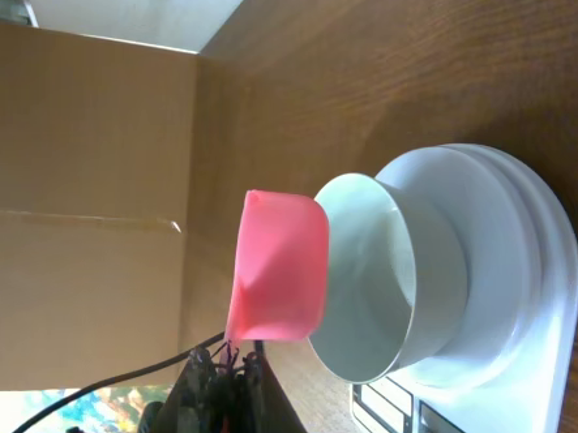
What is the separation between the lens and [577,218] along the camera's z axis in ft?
0.746

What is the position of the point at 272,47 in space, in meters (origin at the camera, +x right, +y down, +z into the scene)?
(-0.025, -0.235, 0.591)

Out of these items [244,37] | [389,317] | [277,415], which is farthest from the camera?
[244,37]

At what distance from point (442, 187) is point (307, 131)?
25.9cm

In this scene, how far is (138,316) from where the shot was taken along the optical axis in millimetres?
974

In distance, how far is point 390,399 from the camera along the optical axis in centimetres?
30.8

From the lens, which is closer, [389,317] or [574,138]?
[574,138]

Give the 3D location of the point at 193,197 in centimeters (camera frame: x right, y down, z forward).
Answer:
(-22.1, -4.4, 95.8)

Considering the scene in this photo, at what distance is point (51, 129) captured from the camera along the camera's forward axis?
34.12 inches

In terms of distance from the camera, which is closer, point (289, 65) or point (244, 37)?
point (289, 65)

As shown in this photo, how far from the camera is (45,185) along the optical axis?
2.851 feet

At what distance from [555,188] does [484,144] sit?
5.3cm

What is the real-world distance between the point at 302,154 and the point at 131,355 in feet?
2.420

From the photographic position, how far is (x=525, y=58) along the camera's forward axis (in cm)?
25.7

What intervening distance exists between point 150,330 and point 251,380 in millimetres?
999

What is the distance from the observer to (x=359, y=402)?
0.345 meters

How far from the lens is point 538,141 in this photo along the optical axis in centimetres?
24.8

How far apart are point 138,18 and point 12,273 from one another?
23.61 inches

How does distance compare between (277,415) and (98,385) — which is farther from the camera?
(98,385)

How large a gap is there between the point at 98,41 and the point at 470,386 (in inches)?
38.11

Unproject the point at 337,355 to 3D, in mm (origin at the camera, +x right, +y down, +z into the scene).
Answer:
(29, 86, 269)

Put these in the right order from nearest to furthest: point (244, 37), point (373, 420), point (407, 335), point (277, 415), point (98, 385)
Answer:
point (277, 415) → point (407, 335) → point (373, 420) → point (244, 37) → point (98, 385)

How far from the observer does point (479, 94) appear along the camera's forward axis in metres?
0.283
